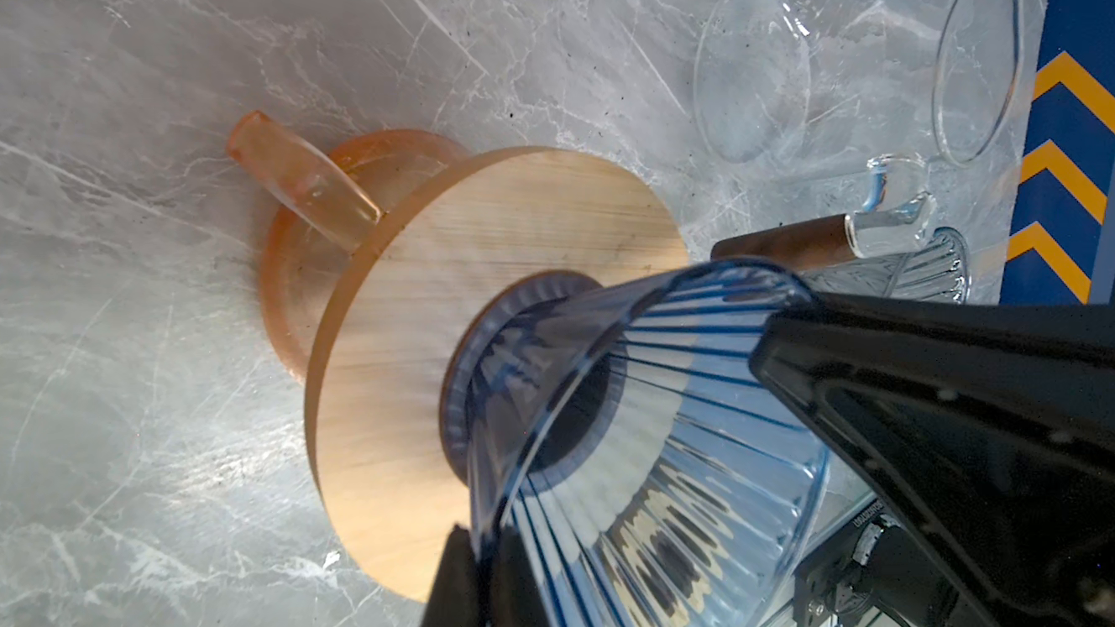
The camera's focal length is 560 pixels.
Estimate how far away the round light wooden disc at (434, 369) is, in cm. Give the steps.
True span ≈ 10.2 cm
Endpoints: (326, 508), (599, 158)
Span in the image = √((599 - 326)² + (508 - 158)²) = 444 px
Distance = focal length × true span / span in the image = 560 × 10.2 / 444 = 12.9 cm
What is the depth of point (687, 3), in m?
0.290
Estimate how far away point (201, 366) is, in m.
0.202
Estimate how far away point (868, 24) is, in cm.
37.8
